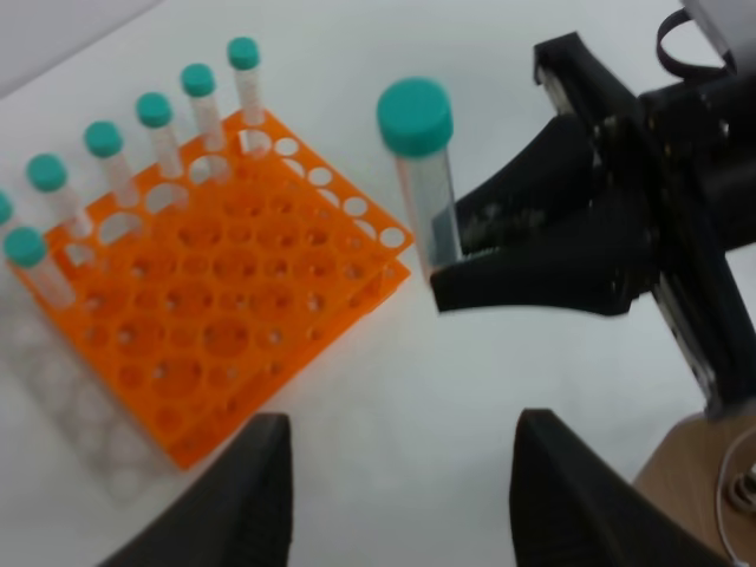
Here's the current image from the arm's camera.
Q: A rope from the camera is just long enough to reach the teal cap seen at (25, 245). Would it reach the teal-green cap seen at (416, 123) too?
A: yes
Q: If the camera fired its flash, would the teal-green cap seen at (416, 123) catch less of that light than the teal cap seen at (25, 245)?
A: no
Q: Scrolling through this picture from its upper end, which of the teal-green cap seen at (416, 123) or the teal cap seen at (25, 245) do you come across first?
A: the teal-green cap
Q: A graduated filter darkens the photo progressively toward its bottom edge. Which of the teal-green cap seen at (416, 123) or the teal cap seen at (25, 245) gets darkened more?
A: the teal cap
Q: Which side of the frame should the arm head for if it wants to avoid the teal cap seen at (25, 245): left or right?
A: right
